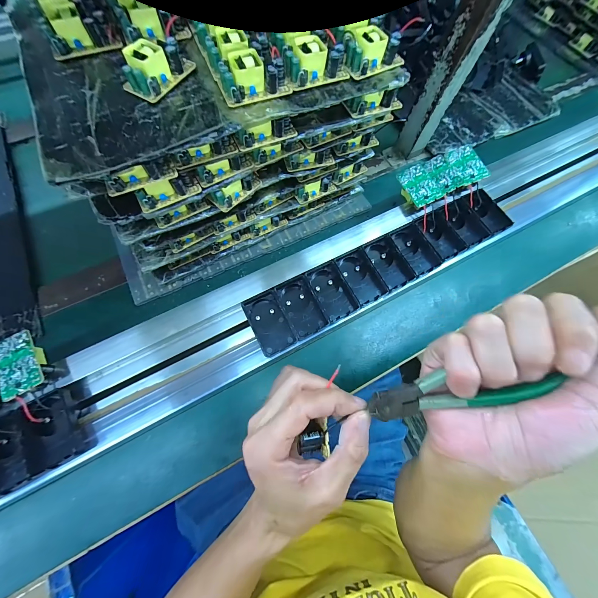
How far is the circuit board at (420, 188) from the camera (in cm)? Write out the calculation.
Edge pixels: (409, 166), (427, 205)
True size ≈ 6.2 cm
Size in pixels = √((427 - 409)² + (205 - 166)²) = 43 px
Focal length ≈ 250 px
Distance from the camera = focal length · true size / size in pixels = 250 · 6.2 / 43 = 36.0 cm
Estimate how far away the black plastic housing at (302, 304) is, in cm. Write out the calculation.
Edge pixels: (287, 282), (314, 334)
True size ≈ 7.2 cm
Size in pixels = √((314 - 287)² + (334 - 282)²) = 59 px
Distance from the camera = focal length · true size / size in pixels = 250 · 7.2 / 59 = 30.5 cm
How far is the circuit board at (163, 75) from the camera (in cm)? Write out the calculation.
Edge pixels: (122, 67), (195, 67)
True size ≈ 6.7 cm
Size in pixels = 195 - 122 = 73 px
Distance from the camera = focal length · true size / size in pixels = 250 · 6.7 / 73 = 22.9 cm
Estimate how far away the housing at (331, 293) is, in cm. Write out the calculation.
Edge pixels: (319, 268), (344, 317)
True size ≈ 7.1 cm
Size in pixels = √((344 - 319)² + (317 - 268)²) = 55 px
Distance from the camera = focal length · true size / size in pixels = 250 · 7.1 / 55 = 32.3 cm
